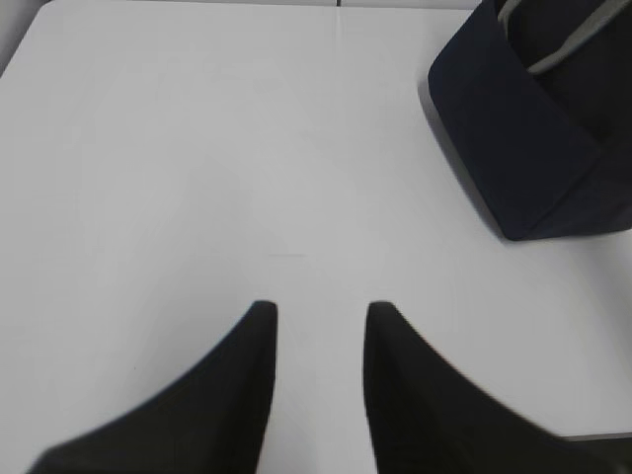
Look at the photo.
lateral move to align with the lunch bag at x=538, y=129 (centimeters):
right: 17.7
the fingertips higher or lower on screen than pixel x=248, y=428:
higher
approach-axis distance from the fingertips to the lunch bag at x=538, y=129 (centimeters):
29.7
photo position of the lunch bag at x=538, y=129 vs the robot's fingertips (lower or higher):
higher
